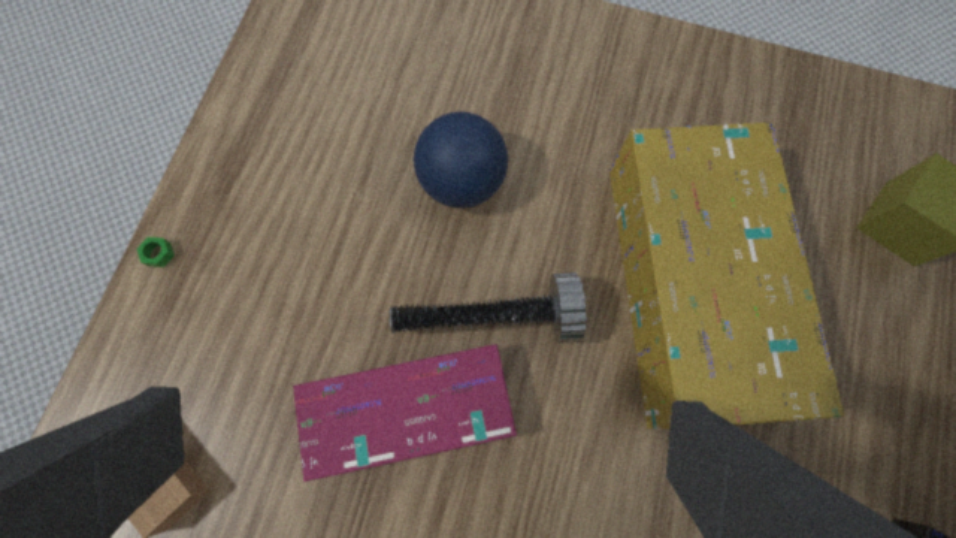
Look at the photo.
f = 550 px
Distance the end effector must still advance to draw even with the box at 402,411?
Roughly 0.159 metres.

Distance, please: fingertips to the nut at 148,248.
Roughly 0.283 metres.

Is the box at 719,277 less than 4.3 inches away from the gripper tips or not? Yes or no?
No.

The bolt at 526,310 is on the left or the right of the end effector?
Right.

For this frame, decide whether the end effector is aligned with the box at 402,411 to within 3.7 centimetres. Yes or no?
No.

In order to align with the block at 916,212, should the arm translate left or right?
Right.

